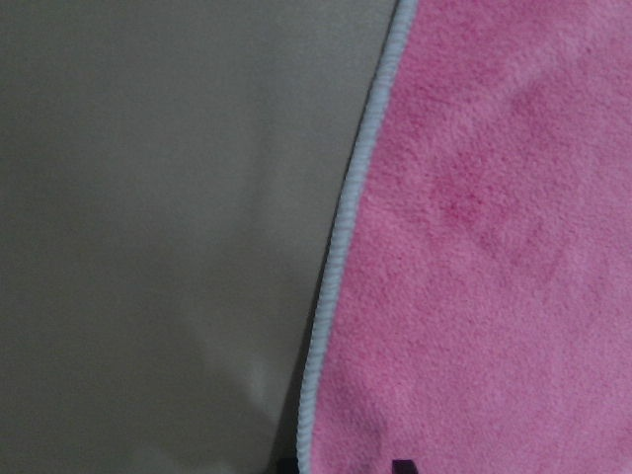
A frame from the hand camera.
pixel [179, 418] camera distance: 5.5 in
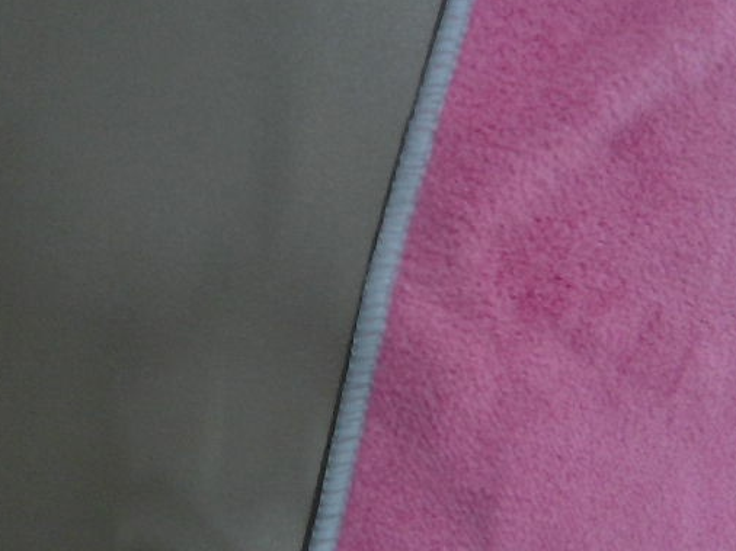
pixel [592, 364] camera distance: 7.0 in
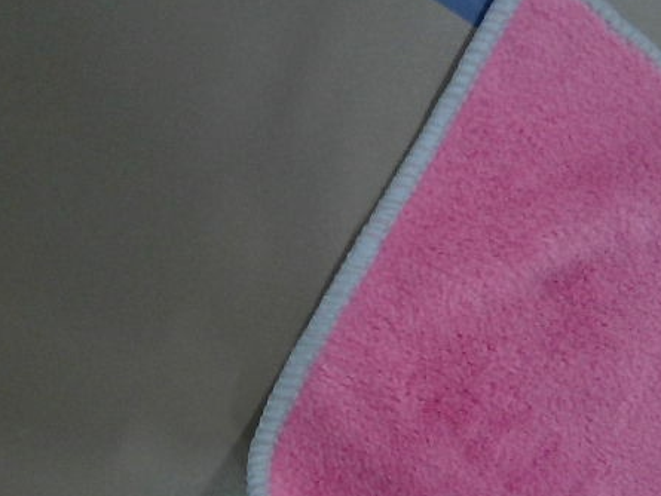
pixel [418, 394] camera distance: 7.6 in
